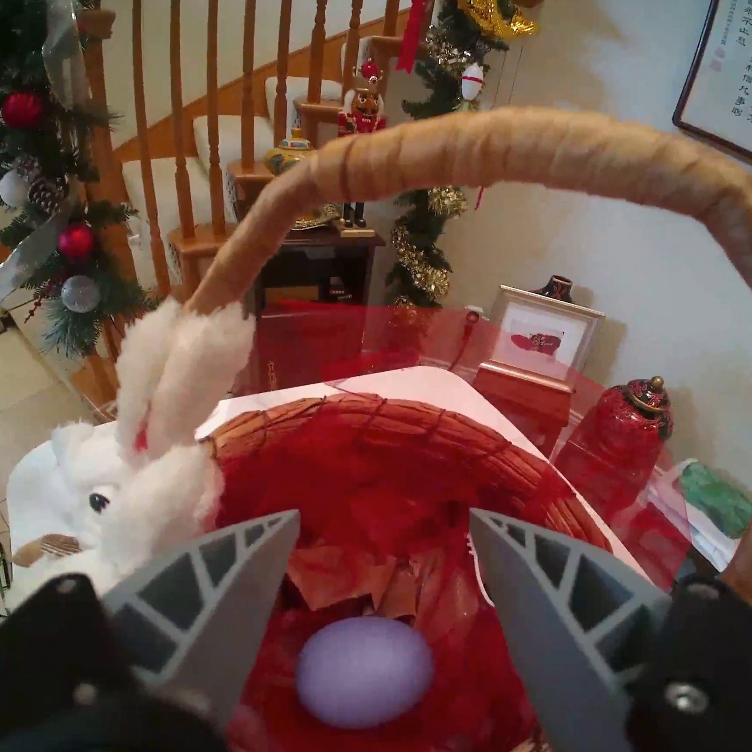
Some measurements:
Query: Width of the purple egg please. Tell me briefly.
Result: roughly 51 mm
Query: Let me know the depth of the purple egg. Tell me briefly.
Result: 143 mm.
